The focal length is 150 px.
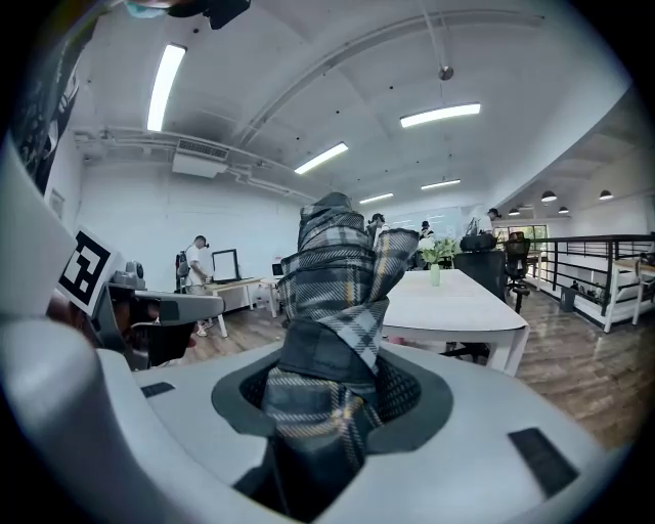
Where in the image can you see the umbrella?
(334, 307)

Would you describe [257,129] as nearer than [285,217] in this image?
Yes

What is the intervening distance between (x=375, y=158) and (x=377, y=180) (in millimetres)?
1644

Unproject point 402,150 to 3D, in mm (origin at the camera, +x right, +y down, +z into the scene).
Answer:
(2283, -3552, 3938)

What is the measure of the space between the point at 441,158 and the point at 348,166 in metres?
3.322

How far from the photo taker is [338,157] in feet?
13.853

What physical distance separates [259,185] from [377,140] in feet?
11.015

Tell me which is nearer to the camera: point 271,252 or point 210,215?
point 210,215

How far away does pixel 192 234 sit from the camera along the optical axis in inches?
104.58

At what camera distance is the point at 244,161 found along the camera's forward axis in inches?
124.24

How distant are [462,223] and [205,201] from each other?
8.137m

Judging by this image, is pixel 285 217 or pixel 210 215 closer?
pixel 210 215

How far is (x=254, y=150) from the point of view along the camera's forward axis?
3.238m

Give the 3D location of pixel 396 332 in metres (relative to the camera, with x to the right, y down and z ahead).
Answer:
(0.244, 0.246, 0.514)

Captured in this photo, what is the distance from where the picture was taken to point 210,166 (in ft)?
7.737

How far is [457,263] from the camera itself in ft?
4.695

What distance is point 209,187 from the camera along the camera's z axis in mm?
2864

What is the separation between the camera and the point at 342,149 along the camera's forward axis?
8.394 feet
